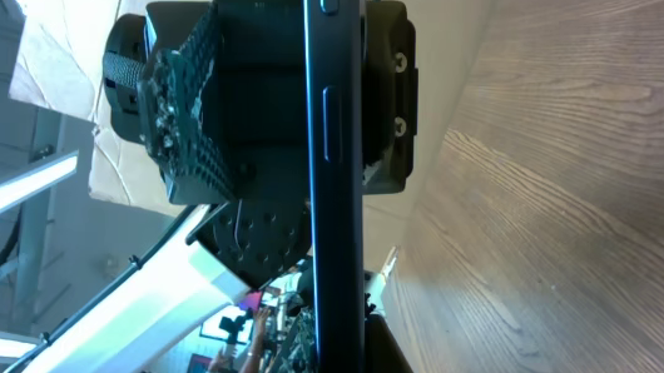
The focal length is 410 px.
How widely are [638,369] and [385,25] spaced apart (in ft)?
1.090

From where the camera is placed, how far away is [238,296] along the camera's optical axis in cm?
25.5

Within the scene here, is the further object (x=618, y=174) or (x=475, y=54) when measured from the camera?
(x=475, y=54)

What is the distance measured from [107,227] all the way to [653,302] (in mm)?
4214

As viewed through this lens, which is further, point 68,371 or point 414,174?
point 414,174

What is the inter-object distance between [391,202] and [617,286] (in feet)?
1.966

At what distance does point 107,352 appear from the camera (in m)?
0.278

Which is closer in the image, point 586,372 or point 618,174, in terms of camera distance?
point 586,372

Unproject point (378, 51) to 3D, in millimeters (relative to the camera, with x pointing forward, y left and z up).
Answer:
(161, -19, 54)

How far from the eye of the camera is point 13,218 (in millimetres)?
3821

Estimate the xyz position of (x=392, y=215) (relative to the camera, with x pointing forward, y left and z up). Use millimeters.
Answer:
(935, -142, -68)

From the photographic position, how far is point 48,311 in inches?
160.52

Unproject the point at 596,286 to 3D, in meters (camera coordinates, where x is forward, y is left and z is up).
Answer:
(0.361, -0.246, -0.093)

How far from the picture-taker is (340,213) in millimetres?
62

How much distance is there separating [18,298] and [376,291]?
4.423m

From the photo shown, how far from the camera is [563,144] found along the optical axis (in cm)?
46.4

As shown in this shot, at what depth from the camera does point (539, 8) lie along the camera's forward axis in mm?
608

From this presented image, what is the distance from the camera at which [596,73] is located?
442mm

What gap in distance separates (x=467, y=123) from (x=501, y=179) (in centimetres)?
20.4

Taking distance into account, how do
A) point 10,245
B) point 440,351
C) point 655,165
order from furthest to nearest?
point 10,245
point 440,351
point 655,165

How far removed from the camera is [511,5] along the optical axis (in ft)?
2.309

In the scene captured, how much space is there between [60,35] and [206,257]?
2.816 ft

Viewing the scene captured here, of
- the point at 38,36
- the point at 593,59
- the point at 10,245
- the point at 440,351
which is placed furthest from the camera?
the point at 10,245
